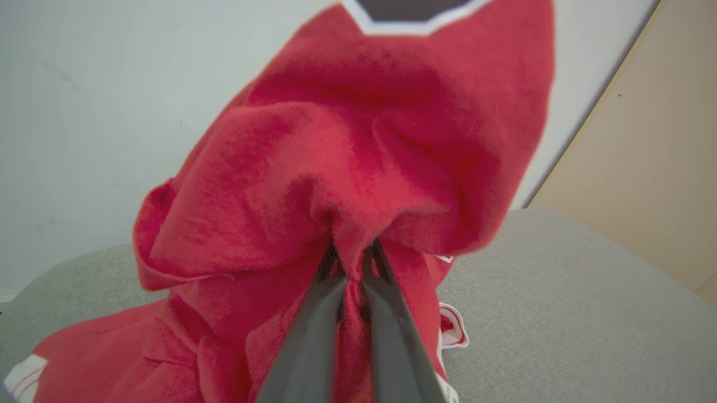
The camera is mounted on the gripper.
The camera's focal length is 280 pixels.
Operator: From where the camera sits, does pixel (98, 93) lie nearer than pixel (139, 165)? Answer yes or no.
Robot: Yes
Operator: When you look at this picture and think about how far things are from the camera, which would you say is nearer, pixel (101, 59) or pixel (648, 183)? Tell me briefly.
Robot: Looks like pixel (101, 59).
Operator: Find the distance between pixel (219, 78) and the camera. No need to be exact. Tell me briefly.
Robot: Approximately 38 centimeters.
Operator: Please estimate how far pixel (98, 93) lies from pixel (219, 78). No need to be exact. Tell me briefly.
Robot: It's about 15 centimeters.
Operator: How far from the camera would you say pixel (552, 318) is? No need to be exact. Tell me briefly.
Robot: Maybe 29 centimeters.
